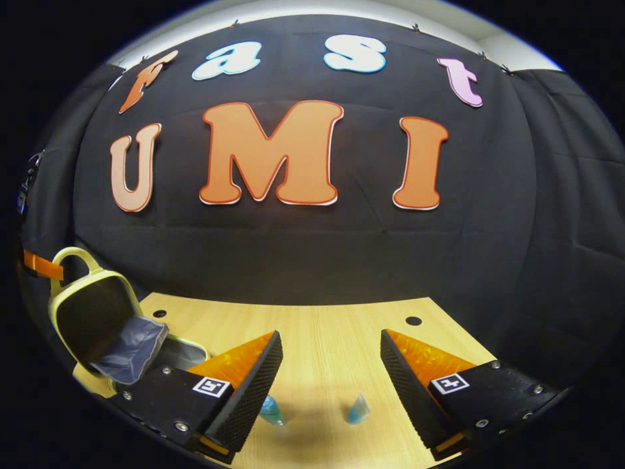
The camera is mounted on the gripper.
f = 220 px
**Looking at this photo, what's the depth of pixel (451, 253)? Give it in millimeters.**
Maybe 608 mm.

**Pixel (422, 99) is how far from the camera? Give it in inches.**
About 17.7 in from the camera.

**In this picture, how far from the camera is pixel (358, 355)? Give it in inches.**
Around 17.1 in.

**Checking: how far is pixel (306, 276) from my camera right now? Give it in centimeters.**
Depth: 60.9 cm.

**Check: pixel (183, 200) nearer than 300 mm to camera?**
No.

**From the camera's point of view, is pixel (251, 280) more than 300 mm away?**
Yes.

